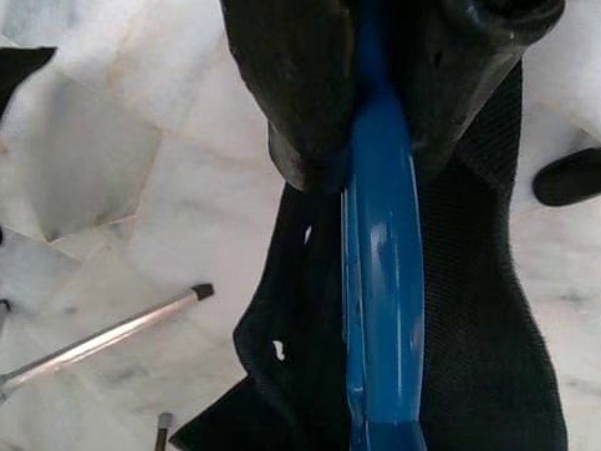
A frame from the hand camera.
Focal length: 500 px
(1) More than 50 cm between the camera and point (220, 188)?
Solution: yep
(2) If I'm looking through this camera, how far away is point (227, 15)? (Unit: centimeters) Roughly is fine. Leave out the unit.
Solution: 7
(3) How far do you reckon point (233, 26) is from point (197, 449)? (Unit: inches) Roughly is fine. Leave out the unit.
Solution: 4
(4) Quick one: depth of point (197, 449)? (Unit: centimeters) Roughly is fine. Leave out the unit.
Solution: 13
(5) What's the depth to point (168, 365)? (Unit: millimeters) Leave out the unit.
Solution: 1010
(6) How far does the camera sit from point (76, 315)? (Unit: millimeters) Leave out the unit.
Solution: 1031
